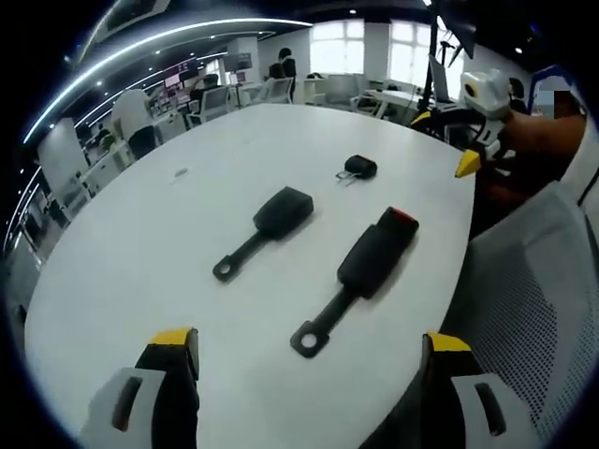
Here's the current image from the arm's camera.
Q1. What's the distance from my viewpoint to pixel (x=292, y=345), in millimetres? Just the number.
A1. 164

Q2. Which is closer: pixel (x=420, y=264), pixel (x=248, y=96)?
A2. pixel (x=420, y=264)

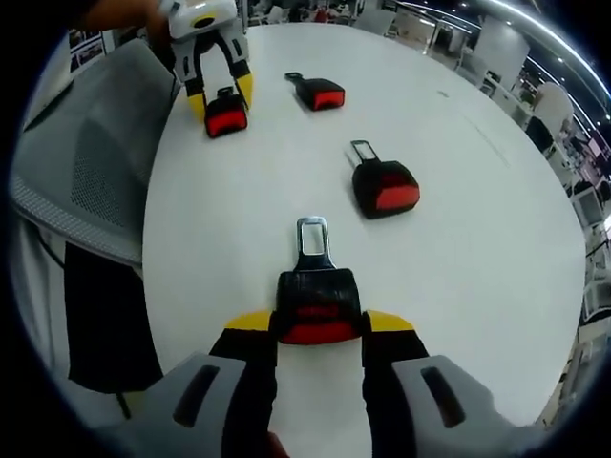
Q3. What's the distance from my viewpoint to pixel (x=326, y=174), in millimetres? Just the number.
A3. 204

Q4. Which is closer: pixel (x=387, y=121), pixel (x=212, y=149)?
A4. pixel (x=212, y=149)

